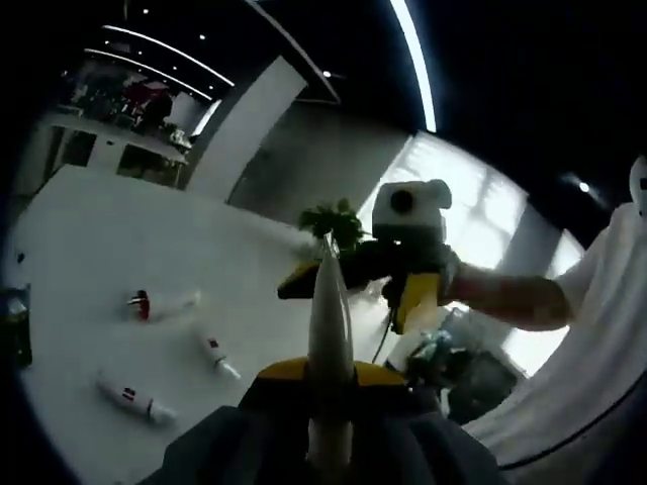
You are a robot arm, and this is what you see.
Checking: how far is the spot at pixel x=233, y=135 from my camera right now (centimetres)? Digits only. 206.9
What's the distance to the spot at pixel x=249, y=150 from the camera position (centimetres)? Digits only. 238.0
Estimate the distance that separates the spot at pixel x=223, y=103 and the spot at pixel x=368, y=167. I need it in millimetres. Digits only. 2156
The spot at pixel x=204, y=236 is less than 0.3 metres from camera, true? No.
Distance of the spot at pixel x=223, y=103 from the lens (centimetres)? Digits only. 193.9
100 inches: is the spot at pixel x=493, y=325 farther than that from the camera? No.
